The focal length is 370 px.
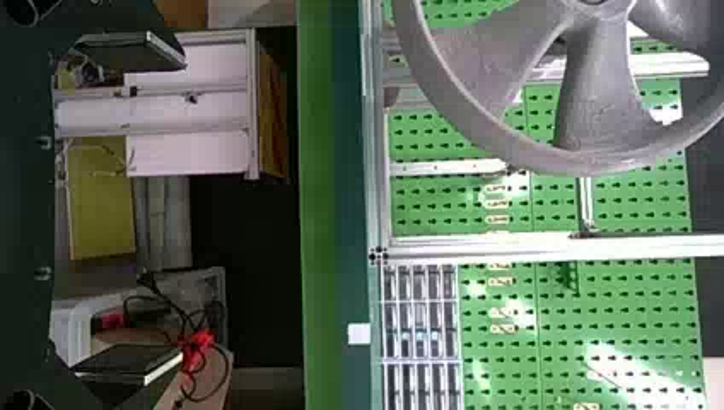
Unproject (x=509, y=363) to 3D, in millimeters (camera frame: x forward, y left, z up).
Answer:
(1175, -468, -496)

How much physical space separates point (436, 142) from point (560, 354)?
791mm

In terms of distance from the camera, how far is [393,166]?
1.202 m

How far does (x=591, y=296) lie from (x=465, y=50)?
3.876 feet

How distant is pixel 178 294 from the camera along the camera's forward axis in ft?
2.974

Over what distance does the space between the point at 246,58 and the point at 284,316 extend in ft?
2.699

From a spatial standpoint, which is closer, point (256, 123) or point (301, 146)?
point (301, 146)

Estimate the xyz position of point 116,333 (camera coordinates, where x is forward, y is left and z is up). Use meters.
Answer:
(0.729, 0.494, -0.251)

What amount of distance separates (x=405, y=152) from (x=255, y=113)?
0.528m

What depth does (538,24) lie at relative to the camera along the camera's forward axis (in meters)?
0.269

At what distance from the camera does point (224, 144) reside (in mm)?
899

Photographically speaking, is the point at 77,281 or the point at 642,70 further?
the point at 77,281

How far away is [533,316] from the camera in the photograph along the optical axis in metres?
1.179

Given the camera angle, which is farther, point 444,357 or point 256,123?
point 444,357

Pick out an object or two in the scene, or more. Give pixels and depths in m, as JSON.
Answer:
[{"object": "wheel", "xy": [598, 103], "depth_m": 0.285}]

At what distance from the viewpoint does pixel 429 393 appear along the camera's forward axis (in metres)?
1.022

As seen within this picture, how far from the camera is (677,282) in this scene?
3.830 feet

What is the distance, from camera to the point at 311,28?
19.51 inches
